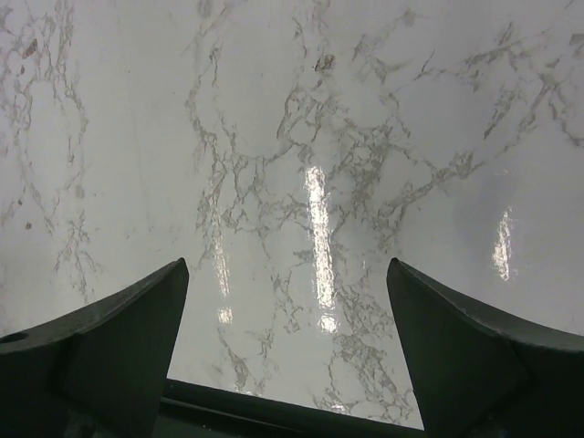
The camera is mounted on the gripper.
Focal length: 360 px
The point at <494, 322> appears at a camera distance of 3 inches.
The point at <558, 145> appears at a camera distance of 7 inches.
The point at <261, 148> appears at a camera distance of 9 inches.
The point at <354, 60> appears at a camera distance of 8 inches.
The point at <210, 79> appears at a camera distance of 10 inches.
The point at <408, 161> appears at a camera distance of 8 inches.
